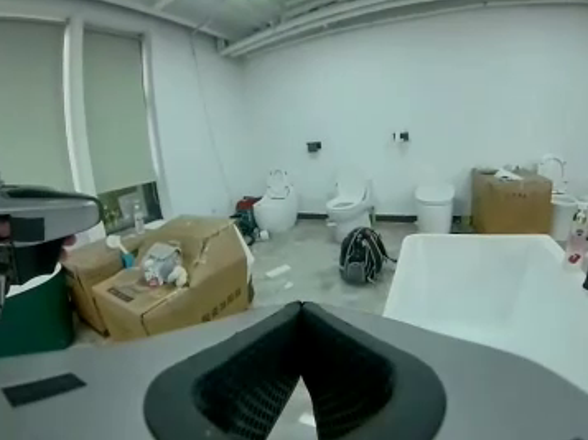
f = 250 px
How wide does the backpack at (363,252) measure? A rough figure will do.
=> 41cm.
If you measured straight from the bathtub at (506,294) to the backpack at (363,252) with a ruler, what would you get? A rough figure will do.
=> 101cm.
